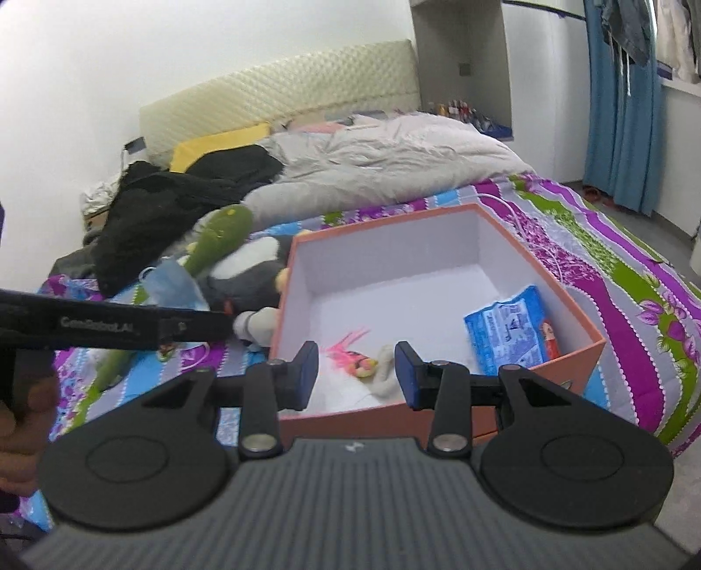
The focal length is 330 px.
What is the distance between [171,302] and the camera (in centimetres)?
49.6

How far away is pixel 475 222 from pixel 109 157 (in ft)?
7.665

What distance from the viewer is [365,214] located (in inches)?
30.37

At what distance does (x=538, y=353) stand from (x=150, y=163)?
7.498ft

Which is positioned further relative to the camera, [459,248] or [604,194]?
[604,194]

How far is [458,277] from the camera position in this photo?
0.534 m

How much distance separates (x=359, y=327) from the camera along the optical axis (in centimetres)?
48.3

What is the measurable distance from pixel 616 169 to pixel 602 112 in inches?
15.69

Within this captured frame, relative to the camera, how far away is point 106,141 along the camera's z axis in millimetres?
1633

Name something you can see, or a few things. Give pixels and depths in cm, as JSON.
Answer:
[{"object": "striped bedspread", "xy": [622, 281], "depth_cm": 42.6}]

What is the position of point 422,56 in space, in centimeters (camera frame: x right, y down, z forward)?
(42.7, -137.2, 173.4)

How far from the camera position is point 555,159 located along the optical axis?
179.7cm

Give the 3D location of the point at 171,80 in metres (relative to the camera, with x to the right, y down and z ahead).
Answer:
(-1.203, -1.238, 1.606)

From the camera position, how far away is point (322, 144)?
3.897 feet

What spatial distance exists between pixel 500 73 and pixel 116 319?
209.4 cm

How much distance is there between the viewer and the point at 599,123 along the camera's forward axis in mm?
1598

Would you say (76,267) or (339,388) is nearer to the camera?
(339,388)

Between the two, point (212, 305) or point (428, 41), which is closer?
point (212, 305)
